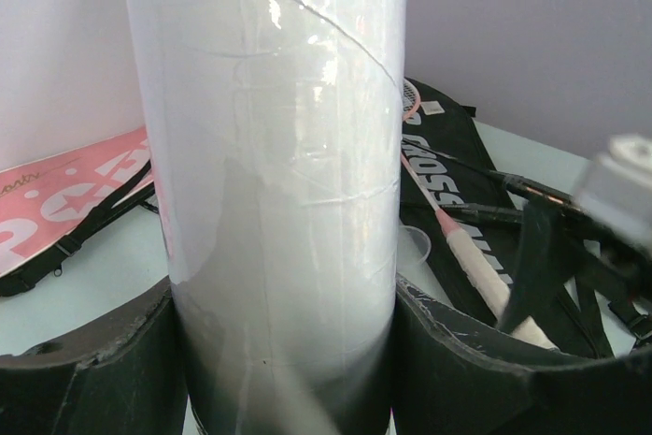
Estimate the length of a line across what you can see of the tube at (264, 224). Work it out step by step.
Physical size ≈ 5.4 cm
Opposite edges: (163, 224), (397, 224)
Apparent size = 397 − 163 = 234 px
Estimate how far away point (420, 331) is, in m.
0.10
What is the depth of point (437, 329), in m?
0.09
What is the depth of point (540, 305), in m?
0.29
